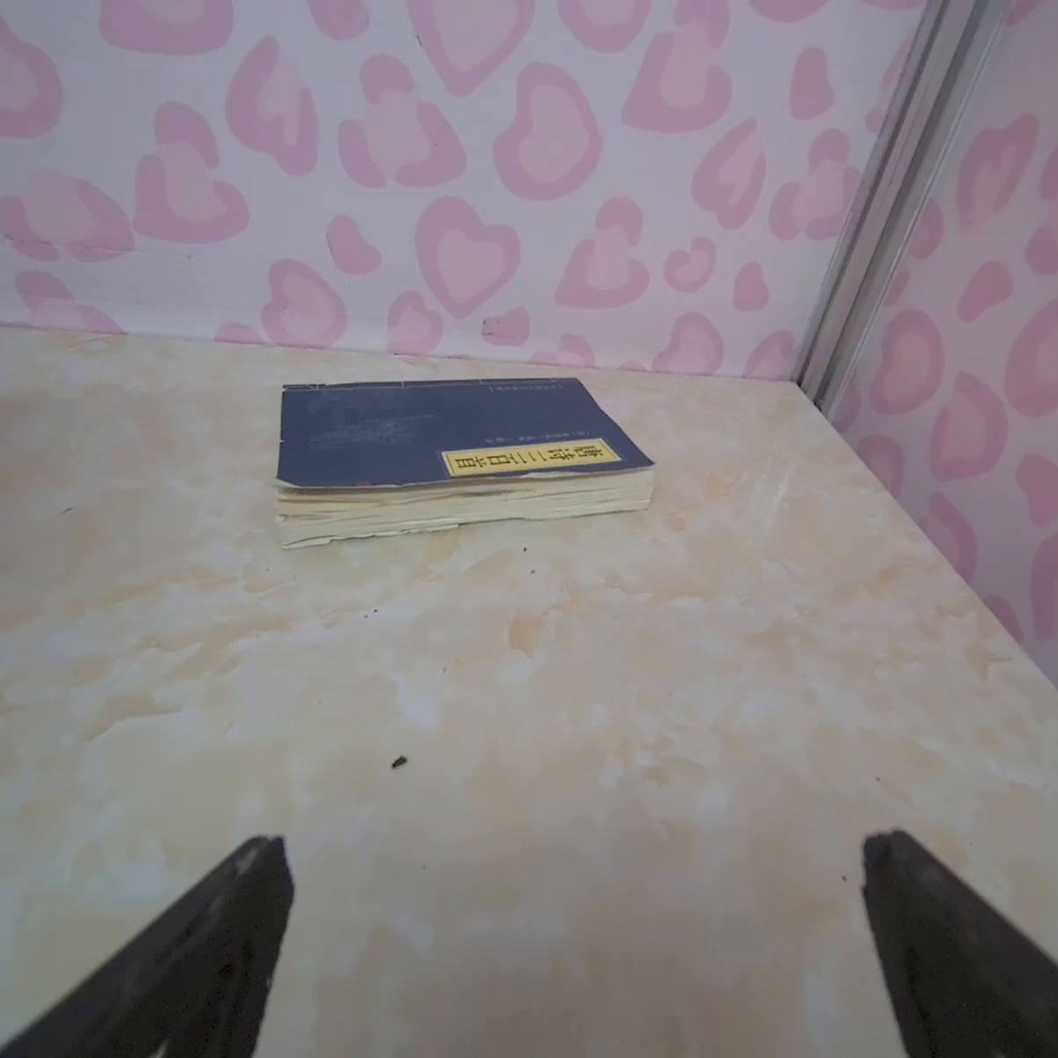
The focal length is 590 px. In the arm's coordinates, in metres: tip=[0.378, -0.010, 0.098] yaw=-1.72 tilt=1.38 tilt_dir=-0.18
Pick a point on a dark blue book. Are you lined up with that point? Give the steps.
Dark blue book: pixel (455, 459)
Going straight down, the gripper lands at: (524, 1043)
Error right in the picture: about -0.049 m
Error up in the picture: about 0.219 m
Picture right, in the arm's axes = (cos(yaw), sin(yaw)) = (cos(-1.72), sin(-1.72)) = (-0.149, -0.989)
Picture up, in the arm's axes = (-sin(yaw), cos(yaw)) = (0.989, -0.149)
Move = error right * picture right + error up * picture up = -0.049 * (-0.149, -0.989) + 0.219 * (0.989, -0.149) = (0.224, 0.016) m
Goal = tip + move = (0.378, -0.010) + (0.224, 0.016) = (0.602, 0.006) m
Length of the move = sqrt(0.224^2 + 0.016^2) = 0.225 m
Lined up (within 0.02 m)? 0.225 >= 0.02, so no
